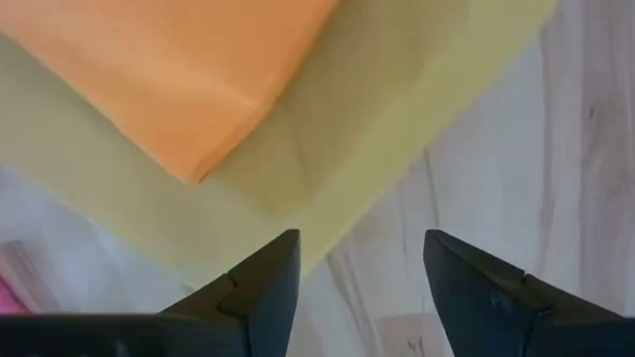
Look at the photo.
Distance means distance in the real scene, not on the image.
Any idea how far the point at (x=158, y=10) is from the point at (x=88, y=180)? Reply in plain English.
Straight-line distance, the point at (x=158, y=10) to the point at (x=88, y=180): 12.8 centimeters.
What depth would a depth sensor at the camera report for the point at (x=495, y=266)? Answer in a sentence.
The camera is separated from the point at (x=495, y=266) by 7.7 centimeters.
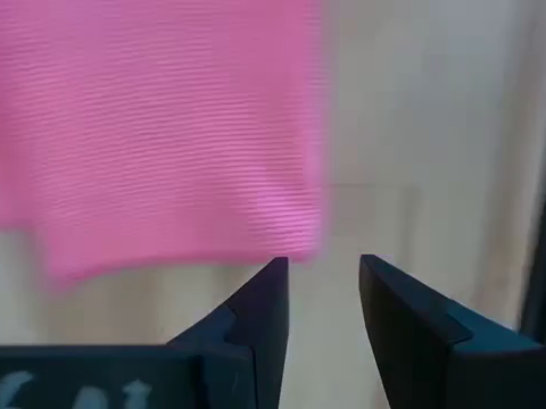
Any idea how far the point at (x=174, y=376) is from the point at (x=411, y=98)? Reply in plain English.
Straight-line distance, the point at (x=174, y=376) to the point at (x=411, y=98): 14.2 centimeters.
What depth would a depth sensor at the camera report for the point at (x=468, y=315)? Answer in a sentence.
The camera is separated from the point at (x=468, y=315) by 6.6 centimeters.
